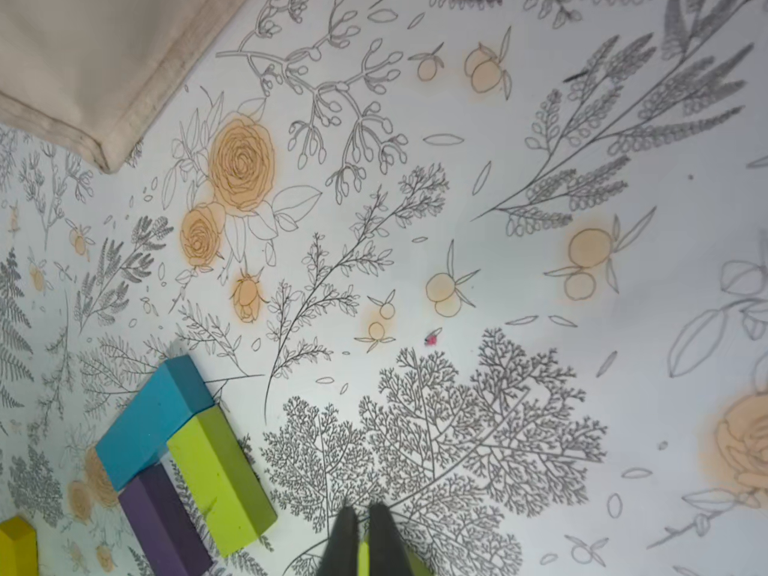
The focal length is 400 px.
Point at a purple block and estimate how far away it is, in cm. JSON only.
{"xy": [149, 500], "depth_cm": 22.0}
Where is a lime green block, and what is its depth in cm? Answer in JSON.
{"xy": [229, 497], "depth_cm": 18.8}
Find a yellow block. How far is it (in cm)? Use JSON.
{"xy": [17, 555], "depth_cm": 31.5}
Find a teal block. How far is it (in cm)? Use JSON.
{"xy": [173, 397], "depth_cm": 19.9}
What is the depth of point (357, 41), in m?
0.149
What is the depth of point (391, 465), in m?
0.163
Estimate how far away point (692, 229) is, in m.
0.110
